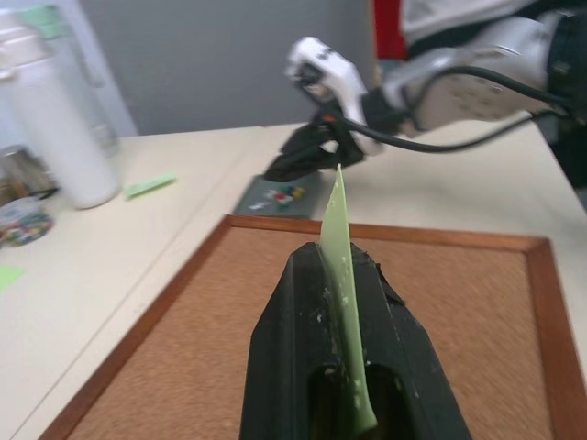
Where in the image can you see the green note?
(337, 215)

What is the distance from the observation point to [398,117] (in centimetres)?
31.2

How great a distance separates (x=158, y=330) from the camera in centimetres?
27.9

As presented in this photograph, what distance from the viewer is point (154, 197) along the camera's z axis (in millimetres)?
499

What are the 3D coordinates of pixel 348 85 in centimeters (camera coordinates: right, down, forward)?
(4.7, -11.9, 31.1)

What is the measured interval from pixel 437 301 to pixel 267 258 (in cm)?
14.6

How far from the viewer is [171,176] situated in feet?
1.764

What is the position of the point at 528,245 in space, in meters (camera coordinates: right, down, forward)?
(0.182, 0.017, 0.277)

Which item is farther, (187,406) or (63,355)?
(63,355)

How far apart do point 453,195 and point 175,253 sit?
0.289 meters

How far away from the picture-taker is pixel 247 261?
1.069 feet

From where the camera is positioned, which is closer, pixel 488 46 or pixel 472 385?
pixel 472 385

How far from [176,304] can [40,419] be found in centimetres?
11.4

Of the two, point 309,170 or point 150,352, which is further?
point 309,170

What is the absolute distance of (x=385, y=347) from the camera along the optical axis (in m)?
0.060

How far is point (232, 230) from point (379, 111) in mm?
183

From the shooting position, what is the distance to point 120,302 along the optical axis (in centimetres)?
32.7

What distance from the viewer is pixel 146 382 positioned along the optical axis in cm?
24.2
